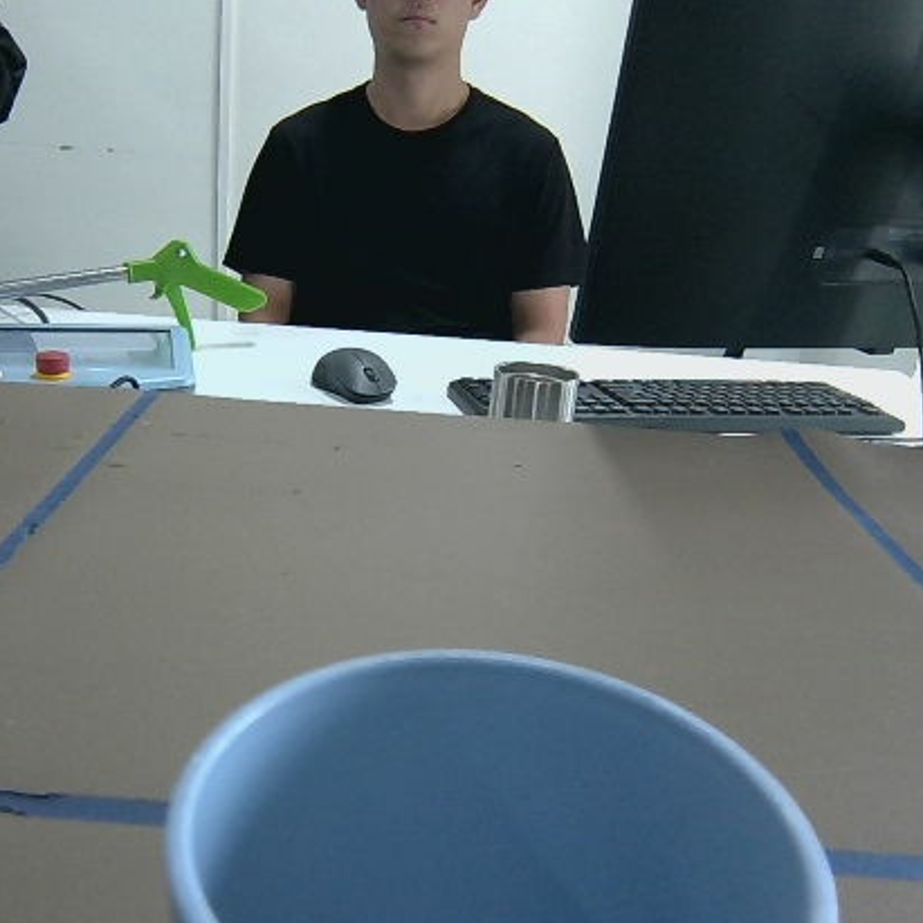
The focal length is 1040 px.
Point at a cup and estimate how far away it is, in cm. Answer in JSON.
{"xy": [443, 854], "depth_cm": 16.1}
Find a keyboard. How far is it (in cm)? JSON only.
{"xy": [647, 405], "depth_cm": 102.0}
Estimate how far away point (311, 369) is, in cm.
114.5
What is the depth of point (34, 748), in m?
0.305
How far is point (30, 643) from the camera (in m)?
0.362
